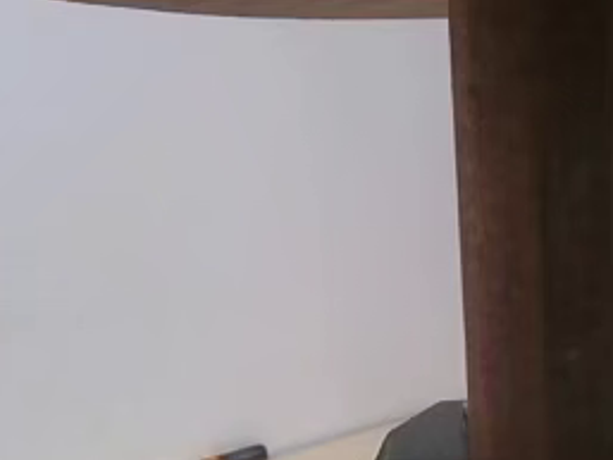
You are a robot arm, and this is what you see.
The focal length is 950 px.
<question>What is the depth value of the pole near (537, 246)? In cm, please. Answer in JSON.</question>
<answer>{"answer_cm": 6.4}</answer>
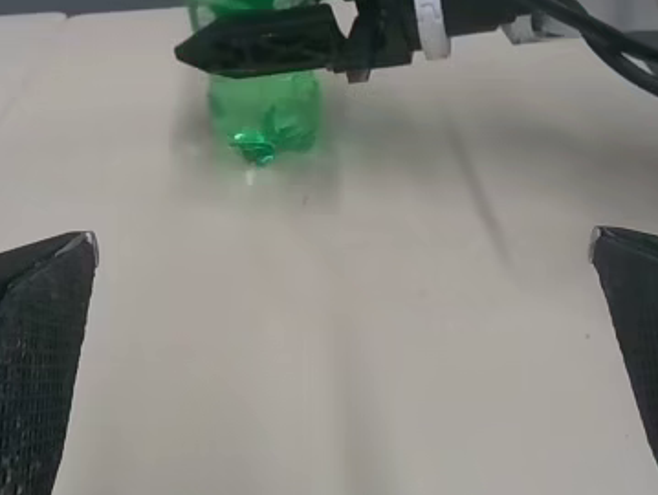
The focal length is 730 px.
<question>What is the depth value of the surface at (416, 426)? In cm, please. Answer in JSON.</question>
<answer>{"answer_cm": 26.3}</answer>
